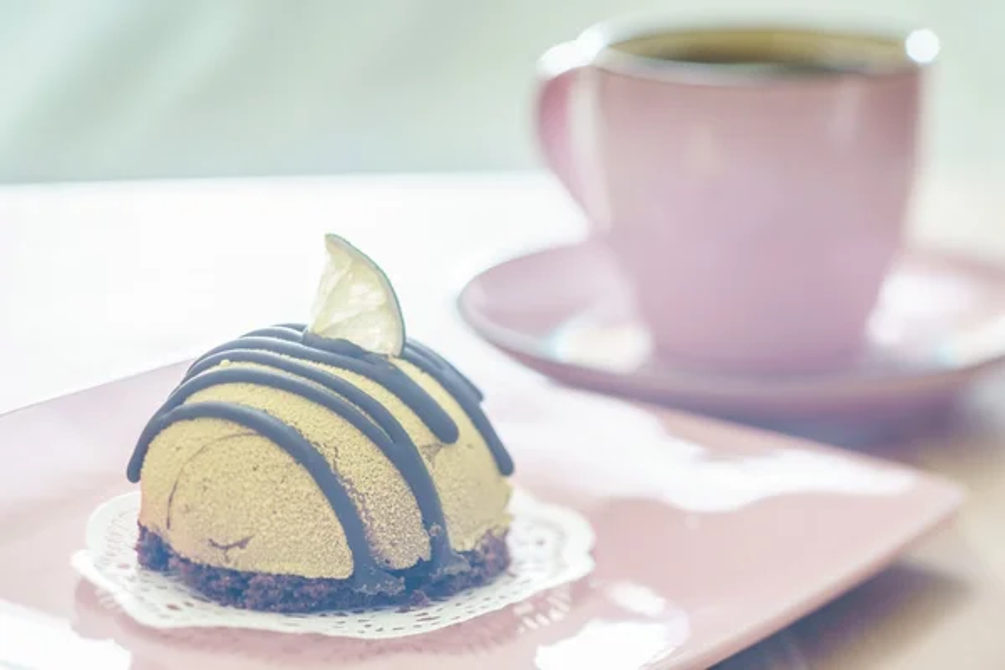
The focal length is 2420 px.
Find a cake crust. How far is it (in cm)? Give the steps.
Position in the image: (320, 588)
Edge pixels: (139, 561), (501, 572)
Apparent size = sqrt((501 - 139)^2 + (572 - 561)^2) = 362 px
Real size ≈ 7.1 cm
Distance from the camera = focal length * real size / apparent size = 2420 * 7.1 / 362 = 47.5 cm
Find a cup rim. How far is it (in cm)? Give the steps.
Position in the image: (716, 74)
Edge pixels: (575, 41), (937, 51)
Apparent size = sqrt((937 - 575)^2 + (51 - 41)^2) = 362 px
Real size ≈ 9.4 cm
Distance from the camera = focal length * real size / apparent size = 2420 * 9.4 / 362 = 62.8 cm
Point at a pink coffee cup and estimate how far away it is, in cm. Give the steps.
Position in the image: (742, 178)
Edge pixels: (551, 51), (883, 275)
Apparent size = sqrt((883 - 551)^2 + (275 - 51)^2) = 400 px
Real size ≈ 10.1 cm
Distance from the camera = focal length * real size / apparent size = 2420 * 10.1 / 400 = 61.1 cm
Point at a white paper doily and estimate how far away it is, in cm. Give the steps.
Position in the image: (178, 607)
Edge pixels: (92, 582), (590, 566)
Apparent size = sqrt((590 - 92)^2 + (582 - 566)^2) = 498 px
Real size ≈ 9.8 cm
Distance from the camera = focal length * real size / apparent size = 2420 * 9.8 / 498 = 47.6 cm
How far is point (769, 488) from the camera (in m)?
0.525
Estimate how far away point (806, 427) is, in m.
0.591
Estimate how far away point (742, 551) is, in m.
0.493
